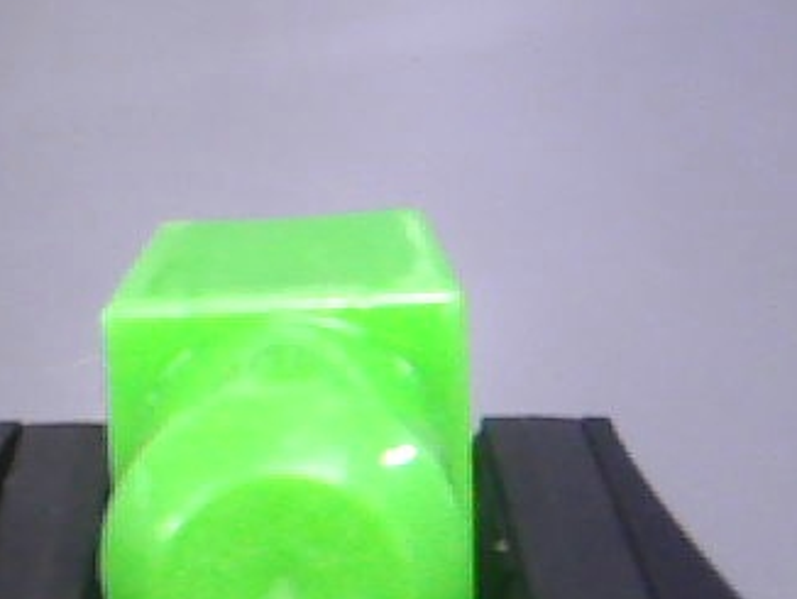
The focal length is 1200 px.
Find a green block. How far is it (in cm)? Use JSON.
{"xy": [289, 404], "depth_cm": 9.2}
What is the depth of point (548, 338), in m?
1.443
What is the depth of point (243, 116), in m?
1.716
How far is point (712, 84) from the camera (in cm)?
173.9
